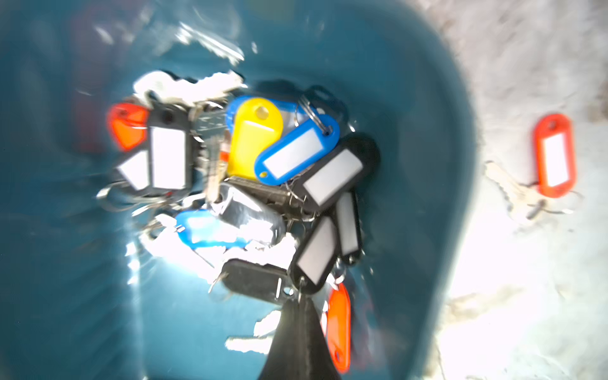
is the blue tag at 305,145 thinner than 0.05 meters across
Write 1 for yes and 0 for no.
1

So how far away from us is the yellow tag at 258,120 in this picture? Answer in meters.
~0.099 meters

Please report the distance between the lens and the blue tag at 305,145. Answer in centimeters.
~10.8 centimeters

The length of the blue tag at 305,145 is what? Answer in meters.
~0.049 meters

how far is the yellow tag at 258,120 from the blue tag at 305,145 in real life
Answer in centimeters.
~2.5 centimeters

